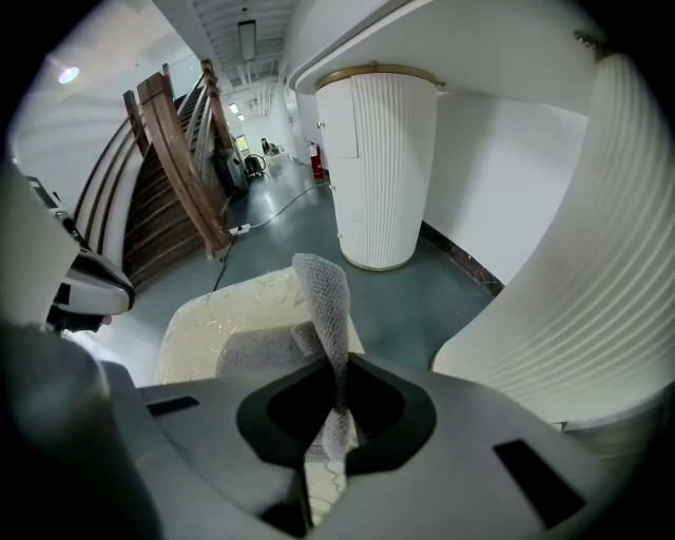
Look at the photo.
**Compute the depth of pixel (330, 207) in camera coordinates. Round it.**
130 centimetres

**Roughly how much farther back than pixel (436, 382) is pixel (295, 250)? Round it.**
89 centimetres

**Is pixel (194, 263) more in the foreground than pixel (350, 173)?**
No

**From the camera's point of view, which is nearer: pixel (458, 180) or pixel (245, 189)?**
Pixel (458, 180)

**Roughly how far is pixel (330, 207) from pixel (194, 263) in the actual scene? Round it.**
122 centimetres

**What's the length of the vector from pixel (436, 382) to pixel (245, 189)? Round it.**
286 centimetres

